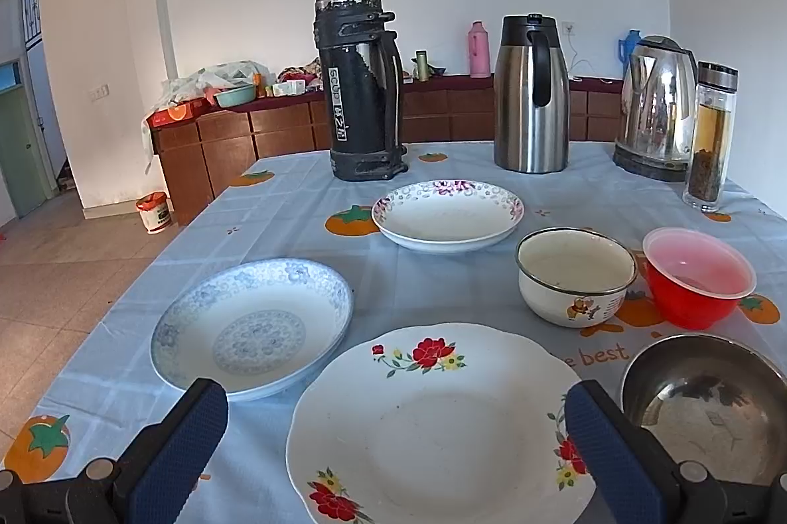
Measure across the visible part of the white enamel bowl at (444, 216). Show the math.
True span ≈ 17.3 cm
Edges: (373, 219), (523, 214)
Apparent span = sqrt((523 - 373)^2 + (219 - 214)^2) = 150 px
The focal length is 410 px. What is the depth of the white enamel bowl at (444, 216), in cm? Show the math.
Depth = focal length * true span / apparent span = 410 * 17.3 / 150 = 47.3 cm
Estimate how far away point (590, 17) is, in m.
2.082
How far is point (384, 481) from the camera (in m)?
0.215
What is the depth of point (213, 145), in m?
2.419
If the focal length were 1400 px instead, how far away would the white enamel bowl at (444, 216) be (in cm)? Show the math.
Depth = focal length * true span / apparent span = 1400 * 17.3 / 150 = 161.5 cm
